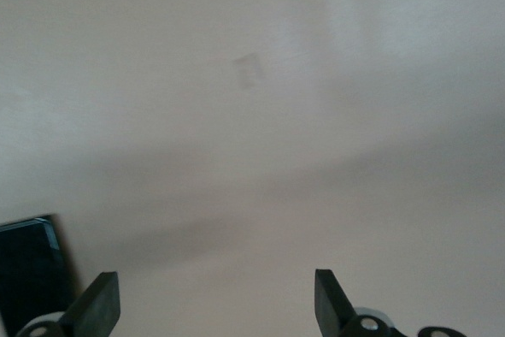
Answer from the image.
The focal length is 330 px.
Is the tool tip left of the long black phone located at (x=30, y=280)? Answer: no
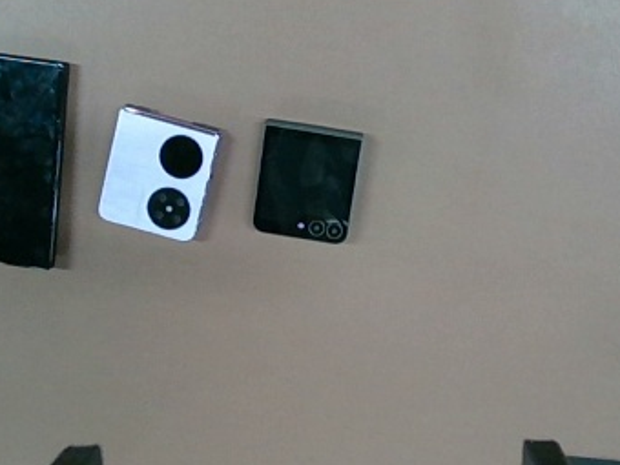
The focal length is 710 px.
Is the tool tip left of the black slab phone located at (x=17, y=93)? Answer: no
